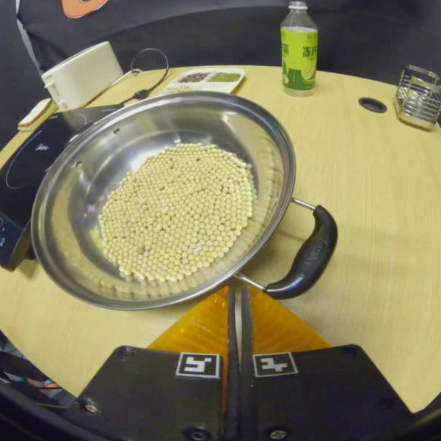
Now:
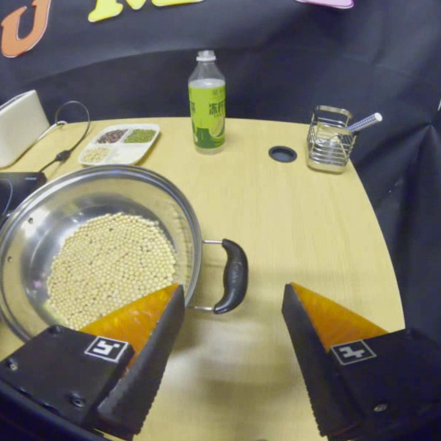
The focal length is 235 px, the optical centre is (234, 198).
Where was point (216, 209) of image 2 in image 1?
[309, 147]
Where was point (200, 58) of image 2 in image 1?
[293, 6]
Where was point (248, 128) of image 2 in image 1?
[335, 79]
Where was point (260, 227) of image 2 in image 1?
[357, 167]
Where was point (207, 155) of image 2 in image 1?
[297, 97]
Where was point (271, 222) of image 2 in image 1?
[367, 164]
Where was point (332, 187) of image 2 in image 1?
[424, 142]
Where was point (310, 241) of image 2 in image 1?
[405, 188]
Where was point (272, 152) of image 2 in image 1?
[362, 102]
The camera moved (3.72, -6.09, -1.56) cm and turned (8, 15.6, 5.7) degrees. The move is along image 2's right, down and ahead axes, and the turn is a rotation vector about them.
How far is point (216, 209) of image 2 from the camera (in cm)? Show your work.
Same point in image 1: (309, 147)
Lens distortion: too large to triangulate
Depth by eye: about 33.7 cm
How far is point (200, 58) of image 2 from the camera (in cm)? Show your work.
Same point in image 1: (293, 6)
Lens distortion: too large to triangulate
Depth by eye: about 30.9 cm
